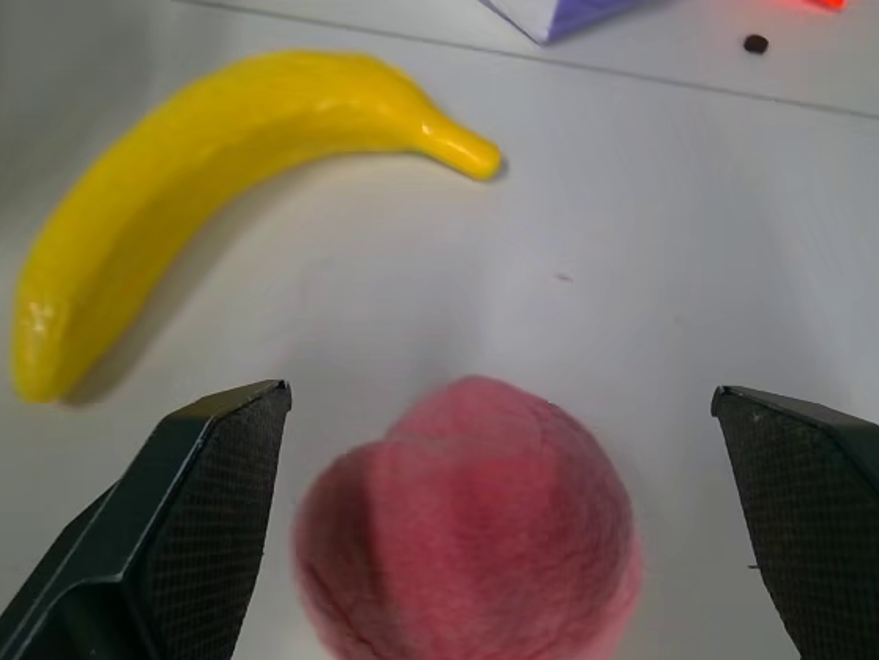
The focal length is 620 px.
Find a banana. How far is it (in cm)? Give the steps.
Position in the image: (278, 111)
Opposite edges: (16, 297), (421, 90)
Apparent span = sqrt((421 - 16)^2 + (297 - 90)^2) = 455 px
Real span ≈ 13.2 cm
Depth = focal length * real span / apparent span = 620 * 13.2 / 455 = 18.0 cm
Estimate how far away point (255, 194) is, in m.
0.204
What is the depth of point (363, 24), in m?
0.259
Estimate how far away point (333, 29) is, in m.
0.255
